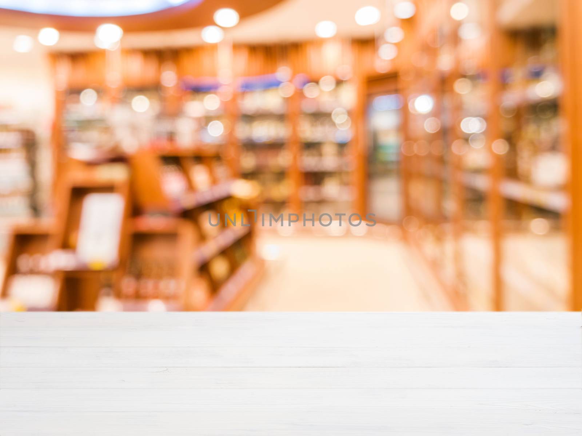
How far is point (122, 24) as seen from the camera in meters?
1.45

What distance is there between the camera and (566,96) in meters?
1.61

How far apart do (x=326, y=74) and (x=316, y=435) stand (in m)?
7.95

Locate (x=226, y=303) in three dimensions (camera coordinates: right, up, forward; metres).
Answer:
(-0.50, -0.66, 3.92)

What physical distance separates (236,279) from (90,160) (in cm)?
176

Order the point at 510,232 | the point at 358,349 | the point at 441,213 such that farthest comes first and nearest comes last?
the point at 441,213 > the point at 510,232 > the point at 358,349

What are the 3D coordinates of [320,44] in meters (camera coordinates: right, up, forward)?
(0.46, 2.72, 7.99)

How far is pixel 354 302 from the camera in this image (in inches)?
173

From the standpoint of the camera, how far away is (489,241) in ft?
8.89

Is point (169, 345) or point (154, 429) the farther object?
point (169, 345)

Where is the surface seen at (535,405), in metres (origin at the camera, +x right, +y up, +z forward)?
(0.28, -0.21, 0.58)

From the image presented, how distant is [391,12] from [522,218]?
4.77 metres

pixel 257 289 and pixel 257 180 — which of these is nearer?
pixel 257 289

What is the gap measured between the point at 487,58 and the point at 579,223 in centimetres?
138

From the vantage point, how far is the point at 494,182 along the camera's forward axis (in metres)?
2.54

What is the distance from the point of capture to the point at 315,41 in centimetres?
799

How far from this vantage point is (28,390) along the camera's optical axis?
2.02 feet

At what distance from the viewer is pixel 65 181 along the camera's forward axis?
9.88ft

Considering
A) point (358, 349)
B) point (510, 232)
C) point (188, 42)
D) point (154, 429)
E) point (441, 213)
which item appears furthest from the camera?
point (188, 42)

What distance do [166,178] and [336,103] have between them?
494 cm

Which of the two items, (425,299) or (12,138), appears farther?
(12,138)

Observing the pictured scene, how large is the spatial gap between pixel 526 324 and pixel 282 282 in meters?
4.37

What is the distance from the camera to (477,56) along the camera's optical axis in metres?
3.02
